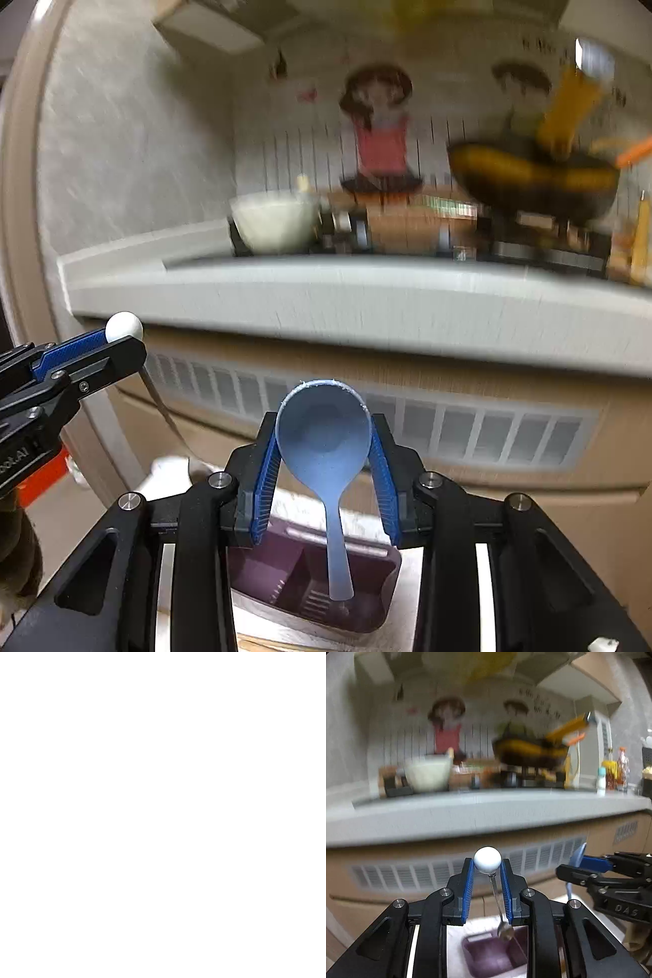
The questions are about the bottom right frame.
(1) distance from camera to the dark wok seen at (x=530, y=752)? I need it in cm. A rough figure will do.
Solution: Approximately 45cm.
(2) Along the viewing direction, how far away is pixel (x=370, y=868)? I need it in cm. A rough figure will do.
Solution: The depth is 23cm.
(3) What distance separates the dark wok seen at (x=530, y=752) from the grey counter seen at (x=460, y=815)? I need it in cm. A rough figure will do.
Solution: Approximately 34cm.
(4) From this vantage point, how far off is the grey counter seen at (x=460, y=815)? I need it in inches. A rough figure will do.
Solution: Estimated at 9in.
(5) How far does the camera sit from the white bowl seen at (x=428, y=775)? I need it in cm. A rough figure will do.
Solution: The camera is 29cm from the white bowl seen at (x=428, y=775).
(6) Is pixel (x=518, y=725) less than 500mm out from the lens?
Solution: no
